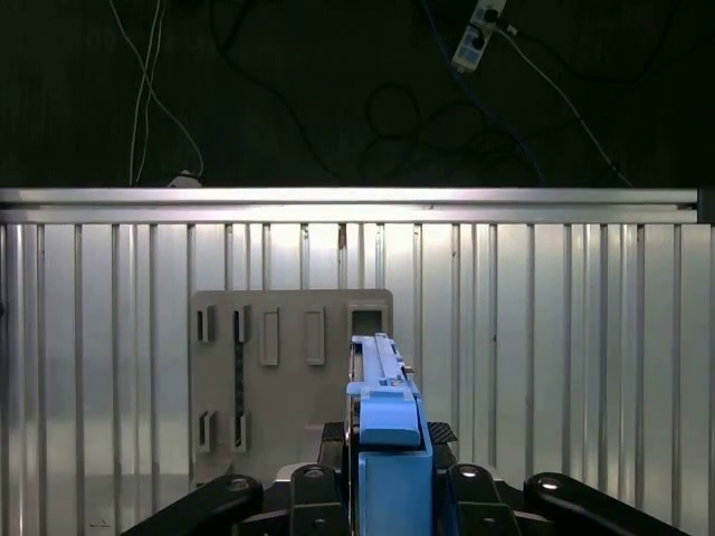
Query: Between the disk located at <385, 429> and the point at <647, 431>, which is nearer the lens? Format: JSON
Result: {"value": "disk located at <385, 429>"}
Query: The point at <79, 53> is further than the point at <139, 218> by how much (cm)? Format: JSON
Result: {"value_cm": 83.9}
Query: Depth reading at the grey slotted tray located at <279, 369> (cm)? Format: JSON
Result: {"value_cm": 45.8}
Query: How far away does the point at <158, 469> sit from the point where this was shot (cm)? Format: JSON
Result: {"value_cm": 46.8}
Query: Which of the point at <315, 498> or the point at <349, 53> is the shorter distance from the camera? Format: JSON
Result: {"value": "point at <315, 498>"}
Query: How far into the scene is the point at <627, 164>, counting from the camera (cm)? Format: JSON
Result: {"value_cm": 130.4}
